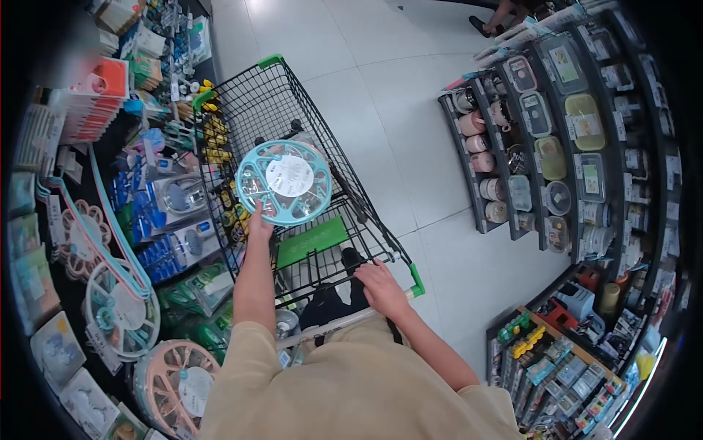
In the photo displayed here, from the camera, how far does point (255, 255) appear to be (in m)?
0.51

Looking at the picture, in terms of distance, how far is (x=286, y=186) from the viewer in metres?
0.73

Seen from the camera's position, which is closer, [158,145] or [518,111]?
[158,145]

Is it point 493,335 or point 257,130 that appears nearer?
point 257,130

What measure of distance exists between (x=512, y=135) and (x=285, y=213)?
135.7cm

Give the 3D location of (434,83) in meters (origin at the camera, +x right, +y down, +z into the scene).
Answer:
(0.584, -1.014, 1.296)

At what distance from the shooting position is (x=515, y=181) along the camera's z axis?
3.303ft

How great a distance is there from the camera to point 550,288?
1.88 metres

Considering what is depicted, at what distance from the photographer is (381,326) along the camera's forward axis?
1.919ft

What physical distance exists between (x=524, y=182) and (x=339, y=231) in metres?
1.02

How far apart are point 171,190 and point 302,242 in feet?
1.75

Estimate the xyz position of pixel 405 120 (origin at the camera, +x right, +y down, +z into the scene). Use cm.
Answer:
(34.8, -70.2, 135.1)

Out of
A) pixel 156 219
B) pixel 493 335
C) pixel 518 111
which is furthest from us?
pixel 493 335

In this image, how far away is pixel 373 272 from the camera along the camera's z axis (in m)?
0.52

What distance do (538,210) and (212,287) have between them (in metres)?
1.53

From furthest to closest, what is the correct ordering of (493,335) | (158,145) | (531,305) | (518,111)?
(531,305)
(493,335)
(518,111)
(158,145)

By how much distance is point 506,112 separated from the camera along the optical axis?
896 mm

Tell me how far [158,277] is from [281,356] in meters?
0.68

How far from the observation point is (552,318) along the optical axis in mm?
1449

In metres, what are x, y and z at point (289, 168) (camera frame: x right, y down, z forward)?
(-0.223, -0.201, 0.753)

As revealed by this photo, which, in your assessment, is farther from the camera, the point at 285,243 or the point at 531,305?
the point at 531,305

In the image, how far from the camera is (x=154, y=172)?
631 millimetres

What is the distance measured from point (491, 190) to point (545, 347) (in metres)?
1.52
